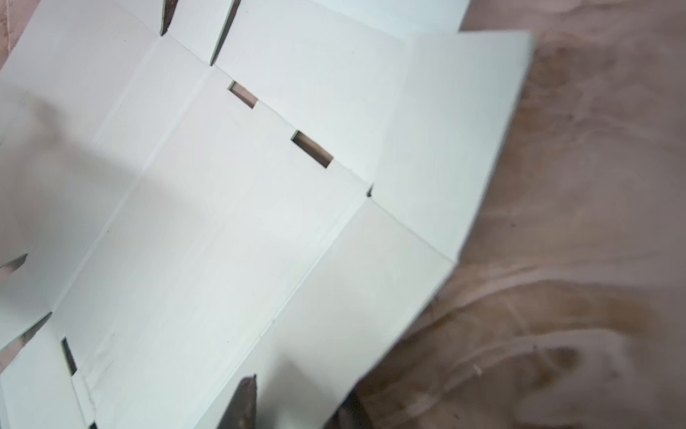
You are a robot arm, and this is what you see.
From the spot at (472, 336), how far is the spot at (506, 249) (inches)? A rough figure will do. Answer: 1
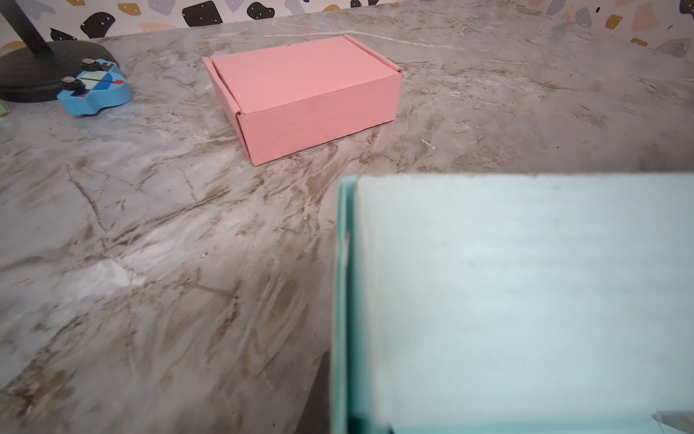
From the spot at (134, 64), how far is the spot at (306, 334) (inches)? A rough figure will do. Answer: 15
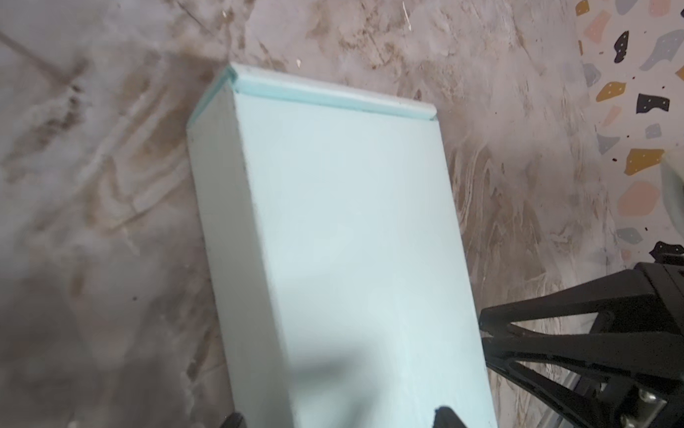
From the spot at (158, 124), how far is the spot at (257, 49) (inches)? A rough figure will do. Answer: 2
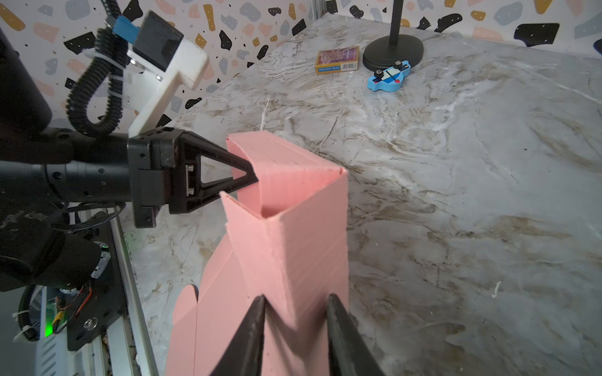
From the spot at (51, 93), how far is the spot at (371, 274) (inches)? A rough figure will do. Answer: 26
